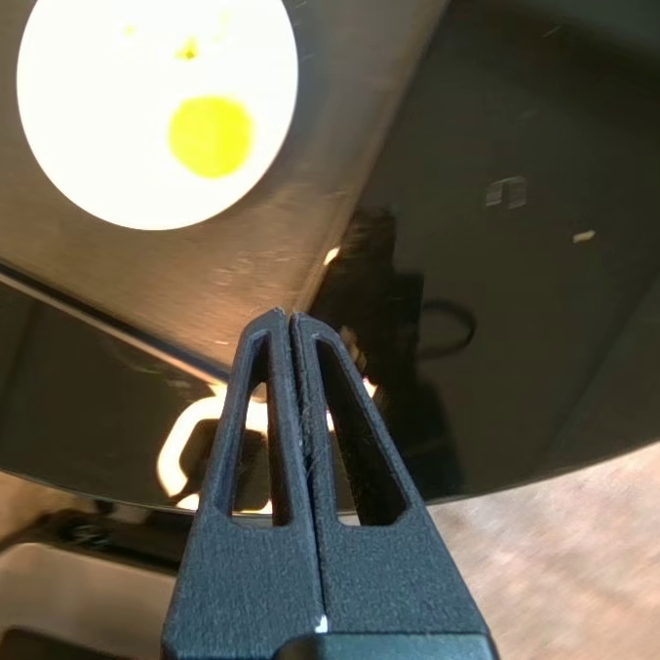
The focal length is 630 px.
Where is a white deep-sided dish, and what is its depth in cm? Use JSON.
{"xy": [135, 64], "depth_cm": 28.6}
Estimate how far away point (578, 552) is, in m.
0.722
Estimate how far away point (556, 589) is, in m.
0.744
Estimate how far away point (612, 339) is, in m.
0.279
